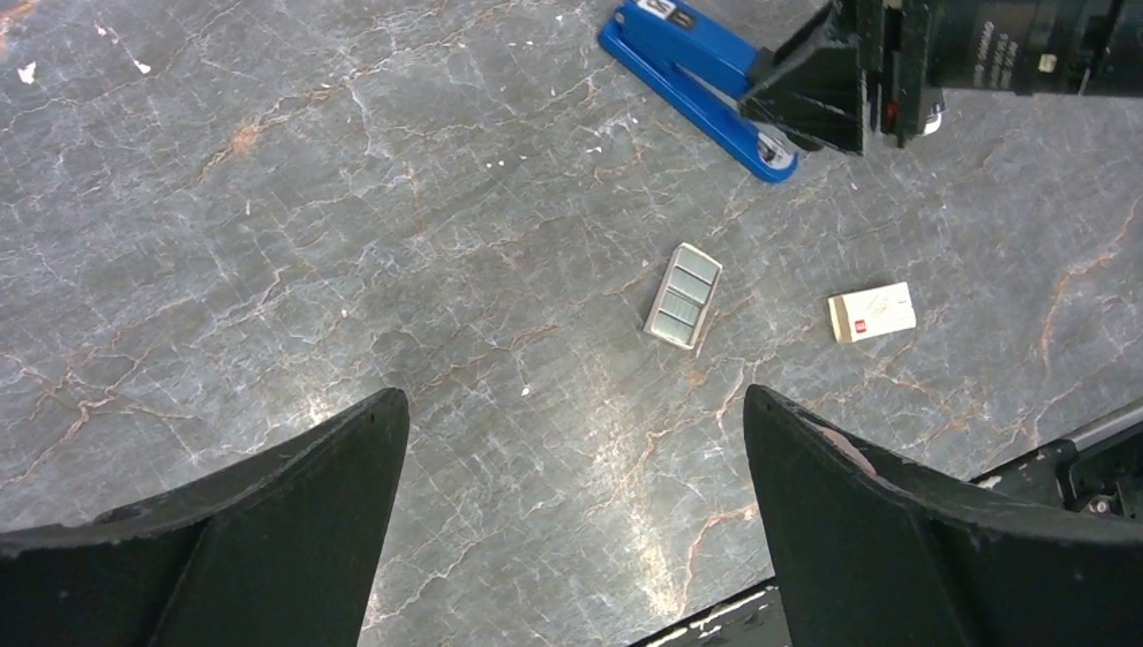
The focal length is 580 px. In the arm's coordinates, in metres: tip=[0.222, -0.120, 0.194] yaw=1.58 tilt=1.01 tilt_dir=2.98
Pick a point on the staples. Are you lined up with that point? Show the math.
Staples: at (684, 295)
Where the gripper would land if lowered straight down: (491, 394)
Error right in the picture ~ 0.118 m
Error up in the picture ~ 0.059 m
Picture right, in the arm's axes = (cos(yaw), sin(yaw)) = (cos(1.58), sin(1.58)) = (-0.009, 1.000)
Picture up, in the arm's axes = (-sin(yaw), cos(yaw)) = (-1.000, -0.009)
Move = error right * picture right + error up * picture up = 0.118 * (-0.009, 1.000) + 0.059 * (-1.000, -0.009) = (-0.060, 0.117) m
New position = tip + move = (0.222, -0.120) + (-0.060, 0.117) = (0.162, -0.003) m
Length of the move = sqrt((-0.060)**2 + 0.117**2) = 0.131 m
Lined up (within 0.02 m)? 0.131 >= 0.02, so no
